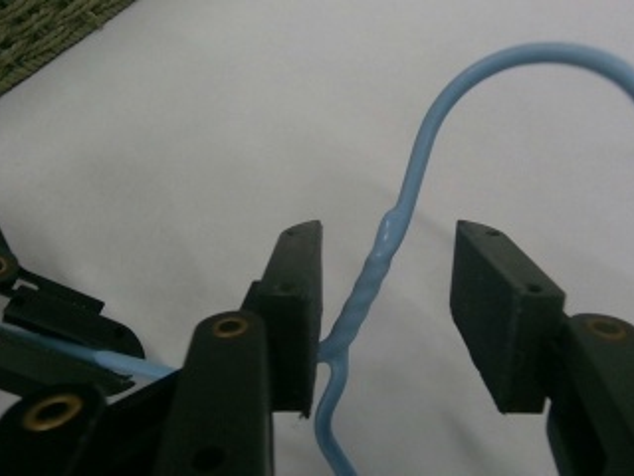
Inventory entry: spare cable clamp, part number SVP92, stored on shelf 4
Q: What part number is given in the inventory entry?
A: SVP92
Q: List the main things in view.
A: Blue cord, dark gripper parts, pale surface, woven greenish-brown material
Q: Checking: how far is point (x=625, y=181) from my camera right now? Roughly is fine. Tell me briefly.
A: Around 15 centimetres.
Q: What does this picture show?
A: Dark gripper jaws are open on either side of a twisted section of a blue cord above a pale surface, with another dark gripper holding part of a blue cord at the left.
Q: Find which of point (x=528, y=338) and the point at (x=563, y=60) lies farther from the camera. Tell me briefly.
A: It would be the point at (x=563, y=60).
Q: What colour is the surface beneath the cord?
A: Pale grey or off-white
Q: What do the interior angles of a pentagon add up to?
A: The interior angles of a pentagon add up to 540 degrees.
